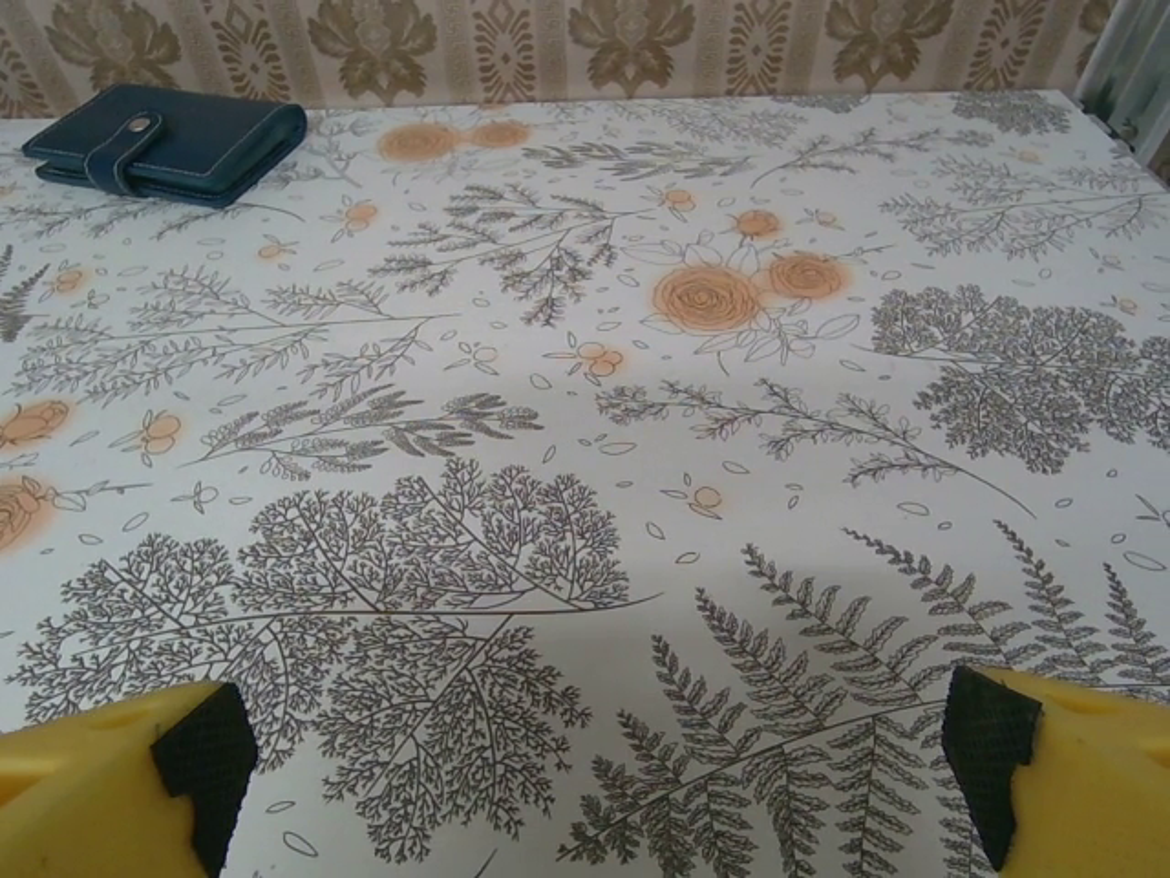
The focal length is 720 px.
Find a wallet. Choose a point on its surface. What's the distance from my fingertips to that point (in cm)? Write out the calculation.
Where the fingertips would meet: at (599, 710), depth: about 9.3 cm
Wallet: at (143, 141), depth: about 31.6 cm
Ahead = object depth - fingertip depth = 31.6 - 9.3 = 22.3 cm
Right of the fingertips: about -20.1 cm
Down from the fingertips: about -16.8 cm
Total distance = sqrt(ahead^2 + right^2 + down^2) = sqrt(22.3^2 + (-20.1)^2 + (-16.8)^2) = 34.4 cm
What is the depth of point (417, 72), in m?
0.401
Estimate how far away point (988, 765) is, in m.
0.085
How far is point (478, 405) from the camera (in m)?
0.235
